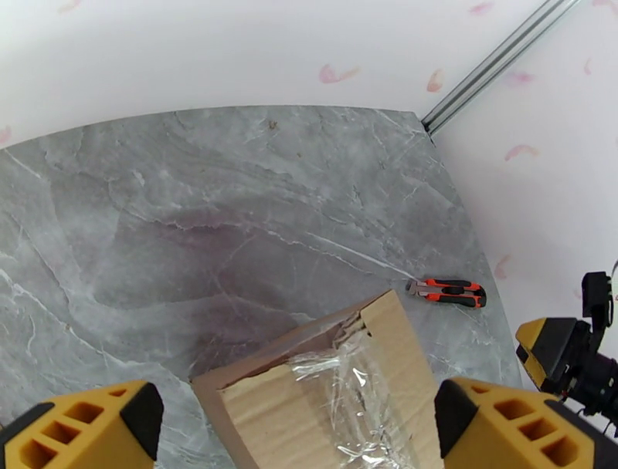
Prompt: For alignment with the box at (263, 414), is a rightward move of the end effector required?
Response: no

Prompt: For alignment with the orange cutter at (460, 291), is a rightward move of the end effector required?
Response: yes

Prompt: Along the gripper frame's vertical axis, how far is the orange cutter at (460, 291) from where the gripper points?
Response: 19.1 cm down

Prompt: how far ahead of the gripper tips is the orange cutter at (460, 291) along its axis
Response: approximately 30.6 cm

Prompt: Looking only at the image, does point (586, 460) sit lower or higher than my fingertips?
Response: lower

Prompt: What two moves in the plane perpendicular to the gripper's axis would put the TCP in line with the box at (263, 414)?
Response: 2.2 cm left, then 6.0 cm down

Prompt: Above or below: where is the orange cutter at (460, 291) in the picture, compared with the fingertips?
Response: above

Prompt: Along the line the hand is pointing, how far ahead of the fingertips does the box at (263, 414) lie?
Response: approximately 3.2 cm

